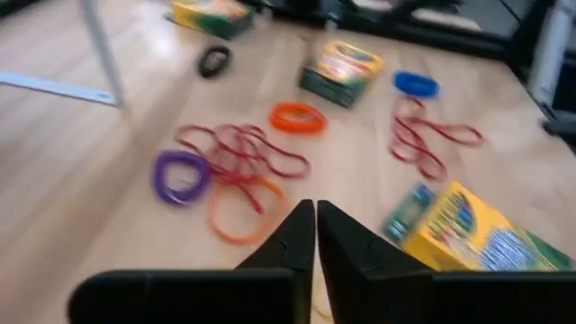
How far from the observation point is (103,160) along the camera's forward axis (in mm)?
244

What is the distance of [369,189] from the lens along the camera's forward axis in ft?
0.857

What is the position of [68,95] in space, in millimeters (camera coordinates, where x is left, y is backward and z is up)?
(224, -292, 70)

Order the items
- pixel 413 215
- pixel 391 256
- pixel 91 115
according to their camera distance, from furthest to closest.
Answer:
1. pixel 91 115
2. pixel 413 215
3. pixel 391 256

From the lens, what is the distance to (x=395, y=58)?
44.1 cm

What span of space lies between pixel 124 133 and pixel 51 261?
0.123m

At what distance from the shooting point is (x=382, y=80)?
0.393 m

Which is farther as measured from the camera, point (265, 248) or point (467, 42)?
point (467, 42)

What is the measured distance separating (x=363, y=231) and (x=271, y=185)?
0.173 m

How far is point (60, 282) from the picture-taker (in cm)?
17.8

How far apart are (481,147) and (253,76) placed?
0.910ft

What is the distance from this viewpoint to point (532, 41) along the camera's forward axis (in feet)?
1.479

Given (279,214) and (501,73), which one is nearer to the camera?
(279,214)

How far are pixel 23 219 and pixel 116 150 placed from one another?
80 millimetres

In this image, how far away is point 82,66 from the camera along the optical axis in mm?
328

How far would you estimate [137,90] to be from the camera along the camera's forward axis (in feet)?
1.026

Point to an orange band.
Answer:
(240, 209)

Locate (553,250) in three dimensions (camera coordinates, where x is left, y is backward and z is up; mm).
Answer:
(-193, -213, -63)
